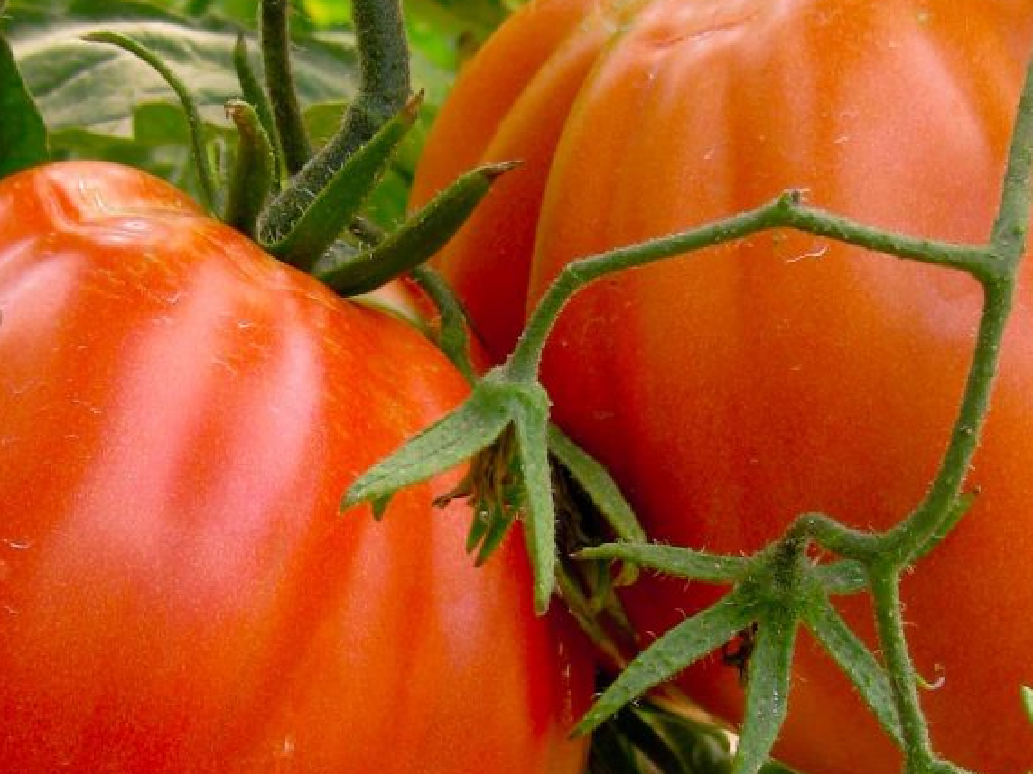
Distance of the green leaf @ (44, 67) from the lens?
[A] 36.3 centimeters
[B] 65.1 centimeters
Answer: [A] 36.3 centimeters
Check whether the distance from the camera to the tomato calyx @ (333, 208) exceeds 20 centimeters.
[A] No
[B] Yes
Answer: [B] Yes
How far off is the red tomato on vine @ (885, 345) from whoever took this picture?
[A] 57.8 centimeters
[B] 27.1 centimeters
Answer: [B] 27.1 centimeters
how about the surface at (260, 567), is it farther than 45 centimeters from the camera
[A] No
[B] Yes
Answer: [A] No
Could you estimate how far the surface at (999, 697) is from the camera?
[A] 27.6 centimeters
[B] 13.5 centimeters
Answer: [A] 27.6 centimeters
How far apart are the green leaf @ (44, 67) and the red tomato on vine @ (885, 345) in real space, point to point?
[A] 1.7 centimeters
[B] 6.7 centimeters
[C] 3.4 centimeters
[D] 13.1 centimeters
Answer: [D] 13.1 centimeters
Estimate how far from the lens the surface at (970, 608) is.
[A] 27.3 centimeters
[B] 17.8 centimeters
Answer: [A] 27.3 centimeters
Tell me the distance between the camera and the surface at (564, 686).
[A] 28.6 centimeters
[B] 59.1 centimeters
Answer: [A] 28.6 centimeters
